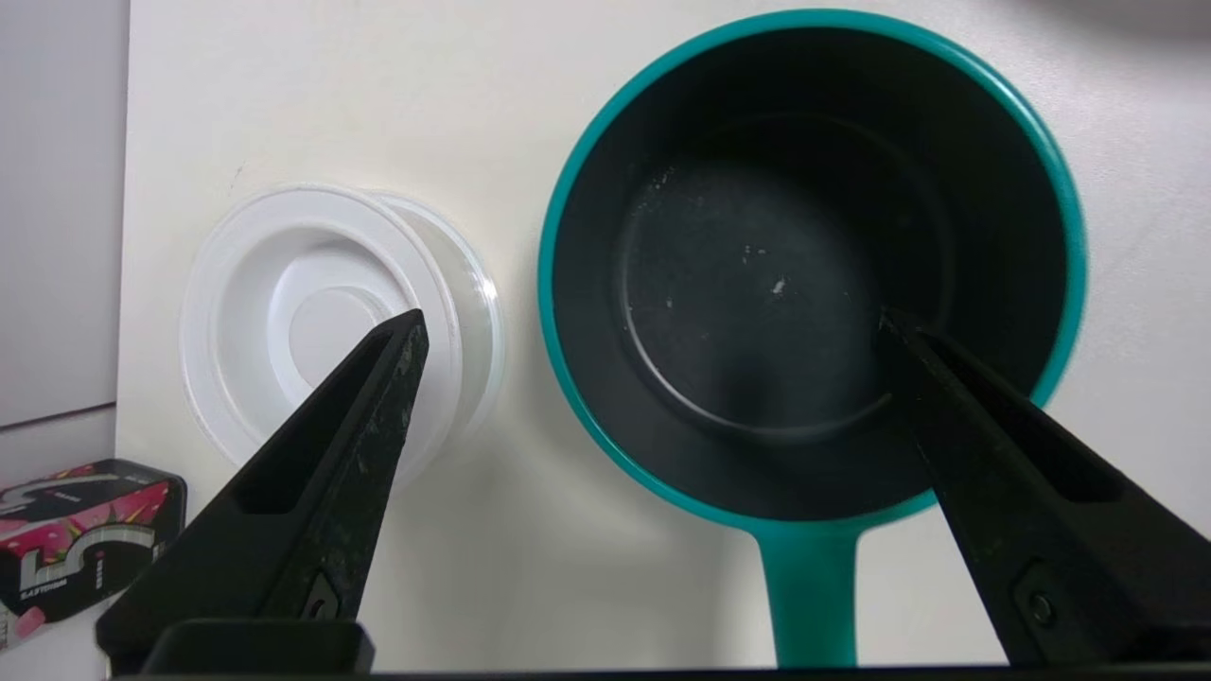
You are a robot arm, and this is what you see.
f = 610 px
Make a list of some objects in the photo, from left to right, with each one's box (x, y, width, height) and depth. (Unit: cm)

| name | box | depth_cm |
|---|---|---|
| white plastic container | [180, 184, 324, 305] | 20.8 |
| teal saucepan | [539, 10, 546, 656] | 19.2 |

